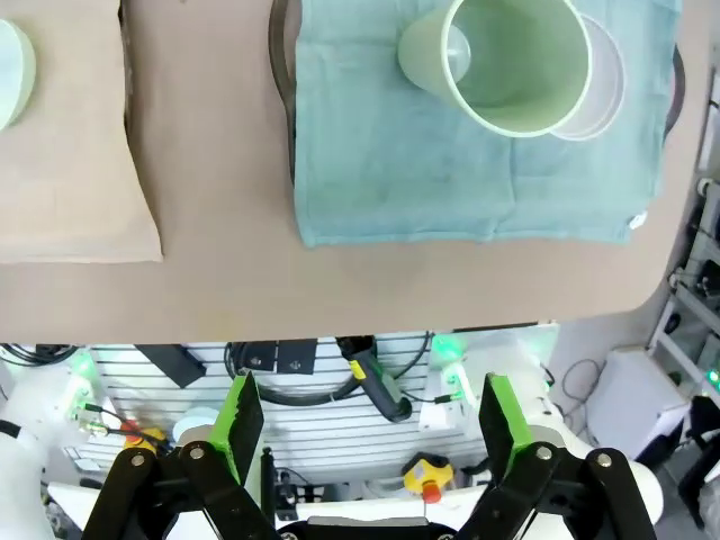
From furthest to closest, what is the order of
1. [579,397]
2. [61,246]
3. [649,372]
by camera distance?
[579,397], [649,372], [61,246]

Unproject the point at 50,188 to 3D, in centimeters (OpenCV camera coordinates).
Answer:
(-30.6, -8.8, 31.3)

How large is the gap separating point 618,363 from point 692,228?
2.606ft

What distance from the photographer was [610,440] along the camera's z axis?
178.9cm

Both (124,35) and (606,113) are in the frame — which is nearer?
(124,35)

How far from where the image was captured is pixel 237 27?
28.5cm

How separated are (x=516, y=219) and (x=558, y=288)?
131 millimetres

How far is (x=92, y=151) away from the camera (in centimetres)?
30.6

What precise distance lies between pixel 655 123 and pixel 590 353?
182.4cm

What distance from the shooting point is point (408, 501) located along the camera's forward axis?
2.609ft

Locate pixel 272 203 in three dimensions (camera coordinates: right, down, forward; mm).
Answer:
(-82, -69, 367)

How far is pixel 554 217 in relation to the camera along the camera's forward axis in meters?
0.391

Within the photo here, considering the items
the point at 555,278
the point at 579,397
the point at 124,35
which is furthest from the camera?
the point at 579,397

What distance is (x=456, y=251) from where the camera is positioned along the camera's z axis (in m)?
0.417

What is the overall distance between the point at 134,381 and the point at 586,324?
1.854 m

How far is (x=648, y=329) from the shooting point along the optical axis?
1.845 m

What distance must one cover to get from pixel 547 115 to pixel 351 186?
18.3 centimetres

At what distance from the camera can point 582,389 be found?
78.59 inches

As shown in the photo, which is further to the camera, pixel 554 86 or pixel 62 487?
pixel 62 487

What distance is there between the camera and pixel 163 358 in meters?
0.600

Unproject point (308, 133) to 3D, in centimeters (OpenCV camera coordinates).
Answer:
(-4.3, -11.8, 31.7)

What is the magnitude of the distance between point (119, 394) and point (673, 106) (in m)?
0.933
